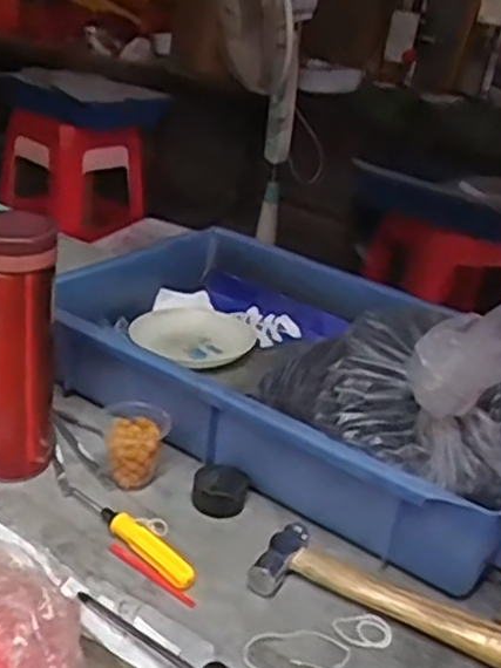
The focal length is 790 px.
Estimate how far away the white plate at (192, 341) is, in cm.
78.0
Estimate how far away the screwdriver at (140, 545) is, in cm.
52.8
